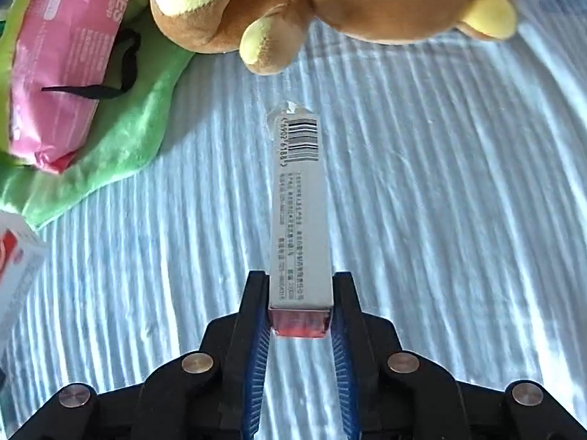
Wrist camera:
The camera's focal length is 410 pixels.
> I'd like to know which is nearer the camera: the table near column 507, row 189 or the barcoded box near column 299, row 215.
The barcoded box
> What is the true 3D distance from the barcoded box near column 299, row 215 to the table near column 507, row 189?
12 cm
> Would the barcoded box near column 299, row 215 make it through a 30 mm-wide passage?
Yes
